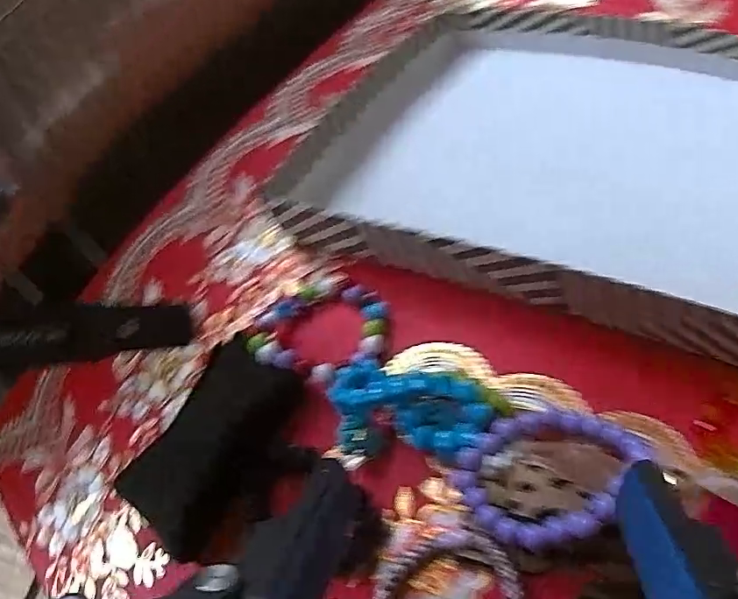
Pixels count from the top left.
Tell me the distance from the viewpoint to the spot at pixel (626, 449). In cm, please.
17.2 centimetres

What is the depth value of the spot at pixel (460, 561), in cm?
18.5 centimetres

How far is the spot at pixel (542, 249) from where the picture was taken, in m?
0.255 metres

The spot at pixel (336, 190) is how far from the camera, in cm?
33.7 centimetres

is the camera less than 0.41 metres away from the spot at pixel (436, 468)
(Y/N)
Y

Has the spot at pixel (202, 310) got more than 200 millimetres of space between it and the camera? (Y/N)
Y

